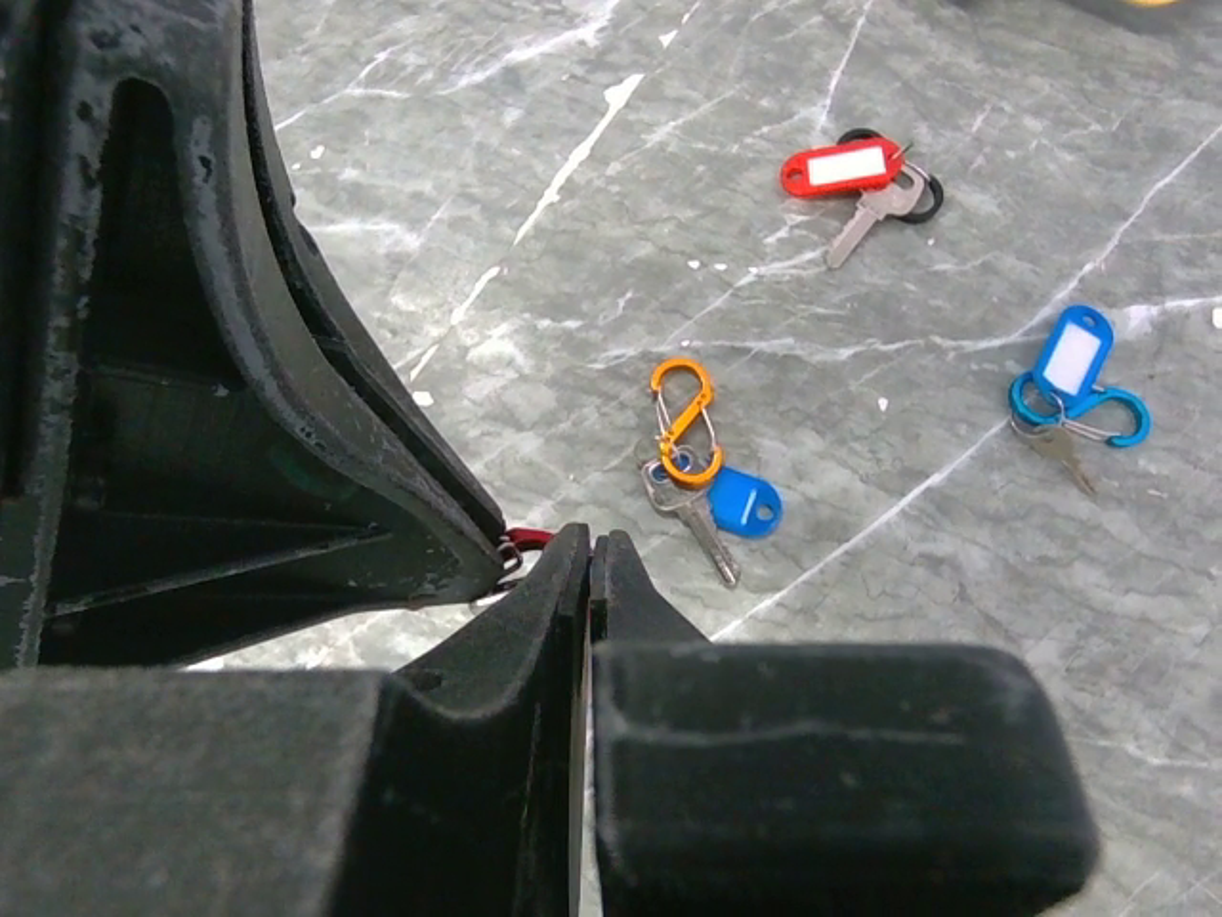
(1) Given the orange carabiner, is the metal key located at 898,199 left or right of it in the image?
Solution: right
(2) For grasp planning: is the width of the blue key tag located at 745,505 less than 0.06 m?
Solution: yes
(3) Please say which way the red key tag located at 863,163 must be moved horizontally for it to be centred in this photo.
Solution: left
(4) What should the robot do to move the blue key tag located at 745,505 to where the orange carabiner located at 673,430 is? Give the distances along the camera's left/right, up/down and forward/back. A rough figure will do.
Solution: left: 0.03 m, up: 0.03 m, forward: 0.00 m
